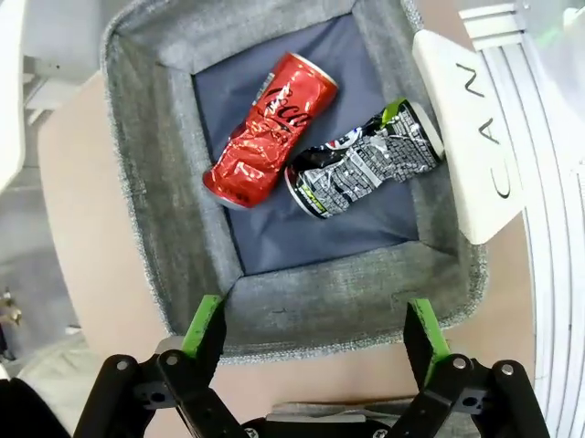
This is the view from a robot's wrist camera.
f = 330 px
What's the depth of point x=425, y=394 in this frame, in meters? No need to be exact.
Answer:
~0.08 meters.
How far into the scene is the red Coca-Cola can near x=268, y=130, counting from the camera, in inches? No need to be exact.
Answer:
~9 inches.
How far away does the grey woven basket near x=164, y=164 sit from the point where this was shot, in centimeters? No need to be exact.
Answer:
~27 centimeters.
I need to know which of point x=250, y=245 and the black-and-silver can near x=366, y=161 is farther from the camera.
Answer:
Point x=250, y=245.
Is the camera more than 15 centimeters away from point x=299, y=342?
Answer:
Yes.
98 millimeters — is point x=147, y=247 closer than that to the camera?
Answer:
No.
